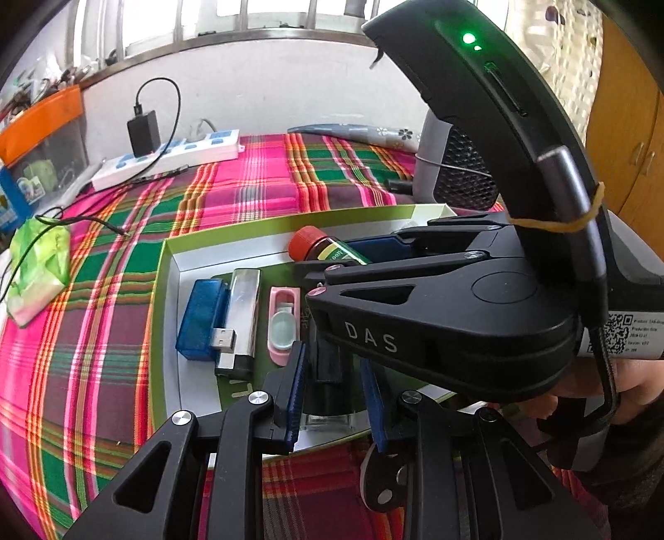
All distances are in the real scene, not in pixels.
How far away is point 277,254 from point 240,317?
2.60 inches

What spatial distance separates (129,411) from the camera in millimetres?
105

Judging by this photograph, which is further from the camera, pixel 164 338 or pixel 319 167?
pixel 319 167

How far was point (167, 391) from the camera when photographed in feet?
0.343

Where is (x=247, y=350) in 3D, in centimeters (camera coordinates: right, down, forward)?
(-4.6, 3.8, 13.4)

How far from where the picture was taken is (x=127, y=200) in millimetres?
242

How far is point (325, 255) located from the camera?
150 millimetres

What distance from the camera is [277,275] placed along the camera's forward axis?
0.184 meters

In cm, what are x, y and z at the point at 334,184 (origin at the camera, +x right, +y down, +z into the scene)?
(0.4, -10.7, 26.8)

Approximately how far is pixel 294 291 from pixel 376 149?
341 millimetres

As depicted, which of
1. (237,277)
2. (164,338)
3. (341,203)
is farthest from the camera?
(341,203)

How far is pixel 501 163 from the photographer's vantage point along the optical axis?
0.042 meters

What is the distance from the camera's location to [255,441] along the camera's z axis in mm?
64

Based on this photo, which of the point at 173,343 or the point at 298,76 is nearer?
the point at 173,343

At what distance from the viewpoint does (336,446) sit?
116 millimetres

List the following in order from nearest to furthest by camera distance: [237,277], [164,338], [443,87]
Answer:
[443,87], [164,338], [237,277]

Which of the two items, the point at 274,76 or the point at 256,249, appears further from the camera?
the point at 274,76

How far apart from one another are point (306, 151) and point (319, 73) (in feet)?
0.850

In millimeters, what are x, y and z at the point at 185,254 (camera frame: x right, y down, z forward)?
(-107, -20, 165)

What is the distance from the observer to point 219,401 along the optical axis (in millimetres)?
122

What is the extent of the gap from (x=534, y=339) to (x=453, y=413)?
5.1cm

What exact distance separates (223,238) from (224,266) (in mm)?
24

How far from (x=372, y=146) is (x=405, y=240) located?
0.328 m
